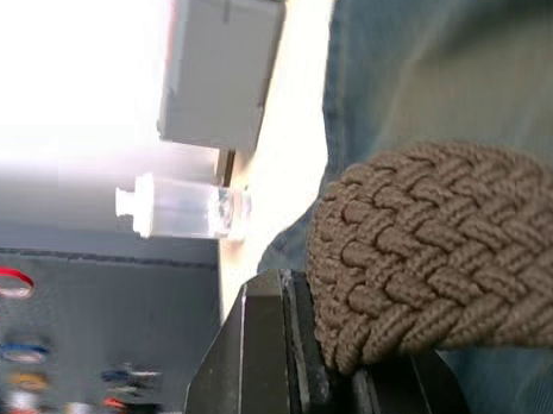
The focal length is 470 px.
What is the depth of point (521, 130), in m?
0.188
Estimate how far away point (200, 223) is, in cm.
63.2
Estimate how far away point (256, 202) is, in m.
0.636
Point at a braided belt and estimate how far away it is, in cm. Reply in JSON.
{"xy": [442, 245], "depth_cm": 5.9}
